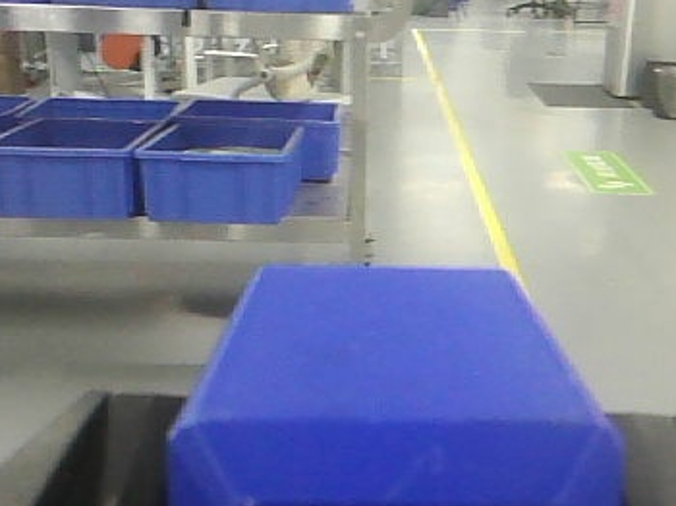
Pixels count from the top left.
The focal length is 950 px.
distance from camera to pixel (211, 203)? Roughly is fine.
Maybe 2.2 m.
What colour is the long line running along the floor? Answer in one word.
Yellow
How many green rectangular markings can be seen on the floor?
Just one
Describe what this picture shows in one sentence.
A large blue block-shaped object fills the foreground, with blue bins on a metal rack to the left and an indoor work area with a shiny grey floor behind.
